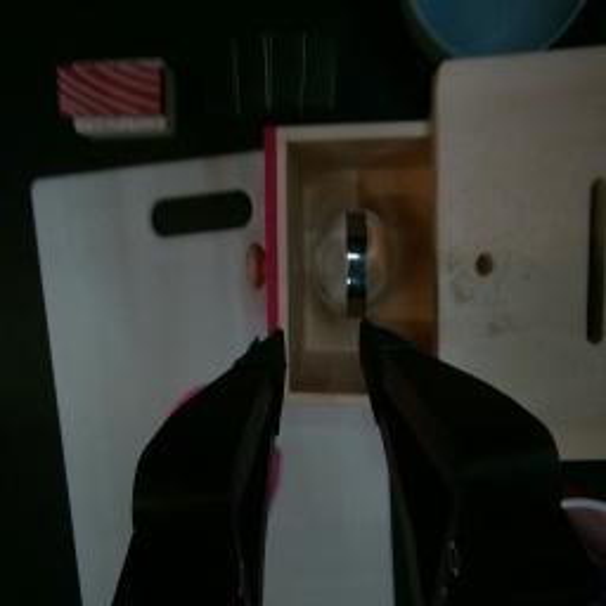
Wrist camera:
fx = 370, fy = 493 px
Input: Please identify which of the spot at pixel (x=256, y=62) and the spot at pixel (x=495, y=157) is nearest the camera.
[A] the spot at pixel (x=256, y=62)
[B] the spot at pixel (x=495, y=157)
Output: [B]
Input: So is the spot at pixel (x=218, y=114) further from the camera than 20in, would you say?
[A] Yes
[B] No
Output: [B]
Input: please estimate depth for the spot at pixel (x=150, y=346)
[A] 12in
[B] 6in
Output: [A]
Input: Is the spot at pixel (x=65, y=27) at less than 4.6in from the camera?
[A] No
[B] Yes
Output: [A]
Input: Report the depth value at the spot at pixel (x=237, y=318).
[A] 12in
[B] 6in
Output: [A]
